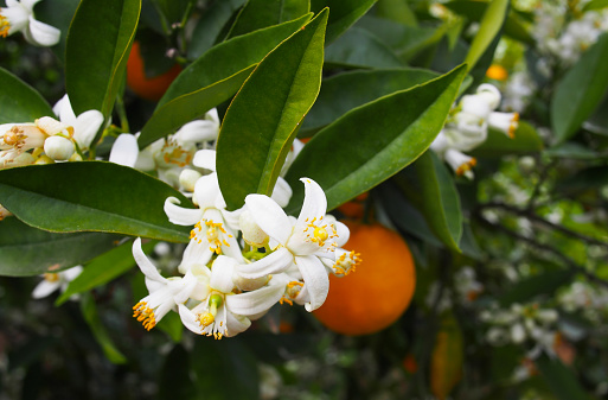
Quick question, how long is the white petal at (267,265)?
0.019 m
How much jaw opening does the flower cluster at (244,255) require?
0.079 m
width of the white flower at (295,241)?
0.036 m
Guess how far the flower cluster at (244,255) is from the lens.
0.311 m
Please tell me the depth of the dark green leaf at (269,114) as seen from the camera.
0.305 m
